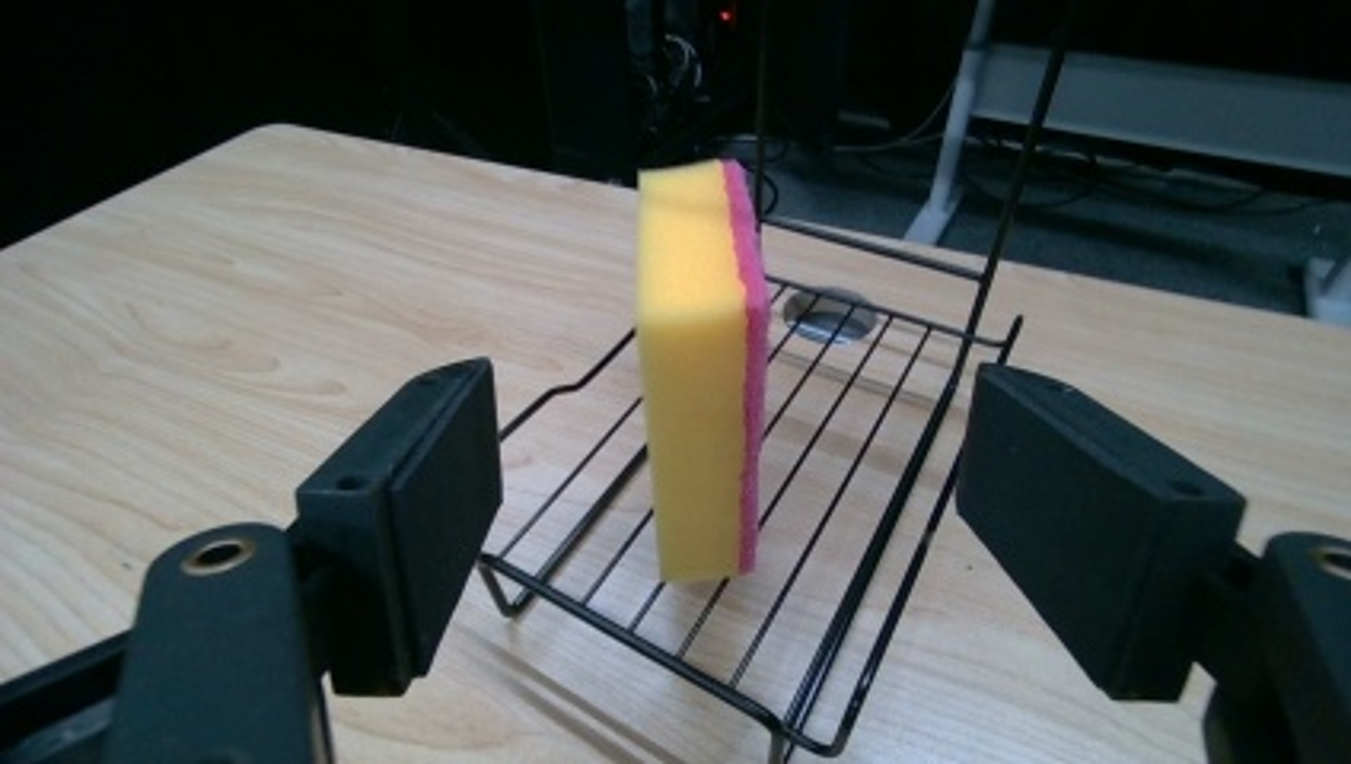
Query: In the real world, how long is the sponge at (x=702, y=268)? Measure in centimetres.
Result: 12.2 centimetres.
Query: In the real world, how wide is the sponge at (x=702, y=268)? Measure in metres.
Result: 0.028 metres.
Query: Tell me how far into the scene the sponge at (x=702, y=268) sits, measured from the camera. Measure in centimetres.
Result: 15.8 centimetres.
